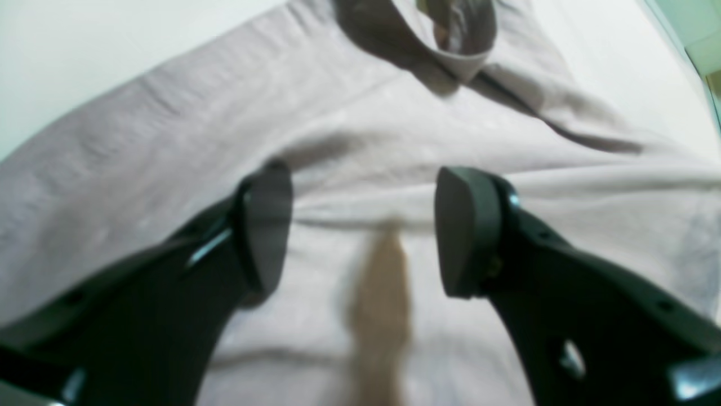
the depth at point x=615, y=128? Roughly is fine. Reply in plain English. Estimated at 22 centimeters.
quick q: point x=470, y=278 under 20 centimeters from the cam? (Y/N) Y
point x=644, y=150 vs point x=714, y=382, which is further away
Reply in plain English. That would be point x=644, y=150.
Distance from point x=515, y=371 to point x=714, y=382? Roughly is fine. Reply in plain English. Straight line: 10 centimeters.
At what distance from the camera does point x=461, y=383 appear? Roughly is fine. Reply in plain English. Depth: 12 centimeters.
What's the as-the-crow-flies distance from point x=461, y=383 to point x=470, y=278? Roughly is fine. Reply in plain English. Looks like 6 centimeters.
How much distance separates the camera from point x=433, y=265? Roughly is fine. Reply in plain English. Looks like 13 centimeters.
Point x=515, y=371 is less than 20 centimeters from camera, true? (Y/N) Y
